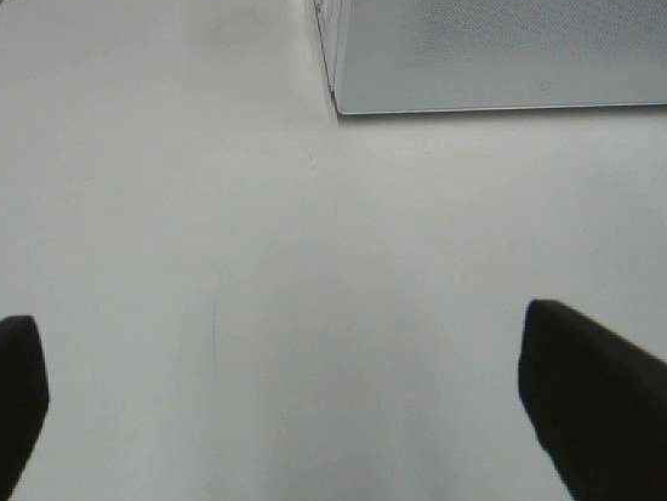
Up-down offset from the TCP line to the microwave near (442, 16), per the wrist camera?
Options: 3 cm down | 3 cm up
3 cm up
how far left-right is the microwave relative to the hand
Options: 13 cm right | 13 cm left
13 cm right
